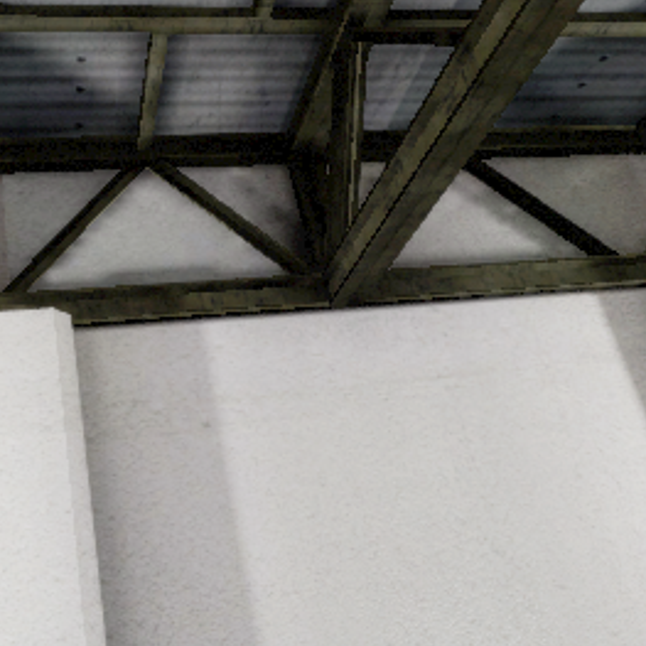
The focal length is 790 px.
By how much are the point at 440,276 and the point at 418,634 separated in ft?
6.41

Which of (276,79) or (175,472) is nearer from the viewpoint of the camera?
(175,472)

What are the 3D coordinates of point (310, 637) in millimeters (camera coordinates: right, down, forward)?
(-73, 1407, 3494)

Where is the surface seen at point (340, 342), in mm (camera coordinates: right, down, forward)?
(63, 109, 4231)

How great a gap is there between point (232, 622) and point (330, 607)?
0.46m

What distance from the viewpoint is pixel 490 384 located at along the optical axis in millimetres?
4394

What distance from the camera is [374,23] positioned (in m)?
3.89

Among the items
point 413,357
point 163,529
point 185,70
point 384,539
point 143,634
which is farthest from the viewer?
point 413,357

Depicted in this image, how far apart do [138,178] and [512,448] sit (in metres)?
2.49

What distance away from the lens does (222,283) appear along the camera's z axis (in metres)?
4.13

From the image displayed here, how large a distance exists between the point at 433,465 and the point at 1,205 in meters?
2.65

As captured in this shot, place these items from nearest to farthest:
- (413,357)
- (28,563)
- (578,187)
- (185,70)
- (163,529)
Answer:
(28,563) → (163,529) → (185,70) → (413,357) → (578,187)

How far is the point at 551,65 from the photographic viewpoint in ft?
15.8

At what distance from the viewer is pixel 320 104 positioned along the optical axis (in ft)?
14.2

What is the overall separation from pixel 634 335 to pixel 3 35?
3.77m

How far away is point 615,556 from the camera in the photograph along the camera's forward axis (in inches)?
163

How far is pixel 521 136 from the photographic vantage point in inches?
209

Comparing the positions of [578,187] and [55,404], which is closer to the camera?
[55,404]

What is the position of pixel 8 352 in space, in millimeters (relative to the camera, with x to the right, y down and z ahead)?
(-1443, 134, 3407)

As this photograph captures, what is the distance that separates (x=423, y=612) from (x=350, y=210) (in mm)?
2027

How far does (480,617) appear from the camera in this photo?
3784 mm

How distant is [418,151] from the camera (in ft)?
11.0

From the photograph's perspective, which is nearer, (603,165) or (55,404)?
(55,404)
